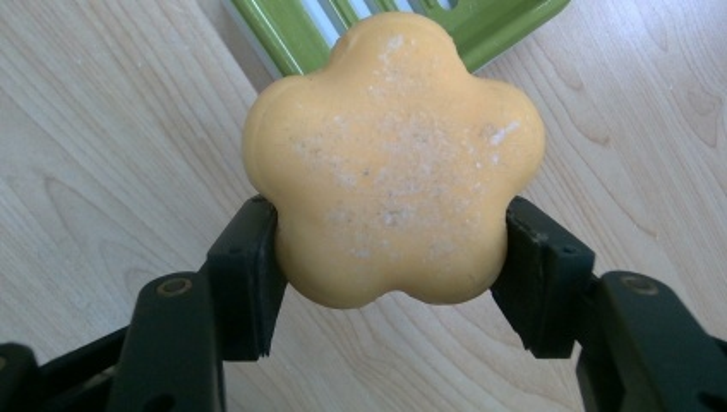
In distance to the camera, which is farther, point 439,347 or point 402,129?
point 439,347

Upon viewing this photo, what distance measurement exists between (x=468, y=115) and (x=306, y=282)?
0.046 metres

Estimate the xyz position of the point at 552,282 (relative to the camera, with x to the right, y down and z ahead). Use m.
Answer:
(0.035, 0.014, 0.069)

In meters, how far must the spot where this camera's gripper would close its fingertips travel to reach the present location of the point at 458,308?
0.097

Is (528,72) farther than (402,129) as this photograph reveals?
Yes

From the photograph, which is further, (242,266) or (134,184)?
(134,184)

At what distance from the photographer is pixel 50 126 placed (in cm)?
14.1

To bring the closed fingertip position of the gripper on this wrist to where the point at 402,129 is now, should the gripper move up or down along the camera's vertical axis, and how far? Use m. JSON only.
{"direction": "up", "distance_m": 0.021}

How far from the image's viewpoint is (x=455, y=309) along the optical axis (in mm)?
188

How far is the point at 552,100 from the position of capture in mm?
189

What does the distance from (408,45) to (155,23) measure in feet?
0.409

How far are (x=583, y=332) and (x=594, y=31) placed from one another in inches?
7.19

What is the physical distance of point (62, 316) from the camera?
0.150 metres

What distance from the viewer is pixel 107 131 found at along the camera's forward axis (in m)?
0.146

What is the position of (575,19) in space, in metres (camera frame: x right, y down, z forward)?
(0.108, -0.094, 0.187)

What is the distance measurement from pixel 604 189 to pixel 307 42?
0.172m

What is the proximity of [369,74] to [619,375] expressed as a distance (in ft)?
0.220

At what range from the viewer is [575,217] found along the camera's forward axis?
0.197m

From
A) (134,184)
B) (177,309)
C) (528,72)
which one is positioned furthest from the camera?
(528,72)

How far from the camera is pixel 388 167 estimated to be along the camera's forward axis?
7.0cm

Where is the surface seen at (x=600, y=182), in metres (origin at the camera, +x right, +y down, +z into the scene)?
(0.128, -0.012, 0.199)

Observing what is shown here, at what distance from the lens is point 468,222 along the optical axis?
7.4 cm

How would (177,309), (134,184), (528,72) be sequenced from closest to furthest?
(177,309), (134,184), (528,72)

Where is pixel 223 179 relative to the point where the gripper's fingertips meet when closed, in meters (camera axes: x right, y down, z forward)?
(-0.067, -0.018, 0.045)

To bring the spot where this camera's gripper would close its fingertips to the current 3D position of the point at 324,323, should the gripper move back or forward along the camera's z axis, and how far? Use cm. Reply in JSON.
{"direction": "forward", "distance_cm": 6.2}

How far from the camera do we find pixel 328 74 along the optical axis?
7.1 centimetres

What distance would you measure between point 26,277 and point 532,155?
7.30 inches
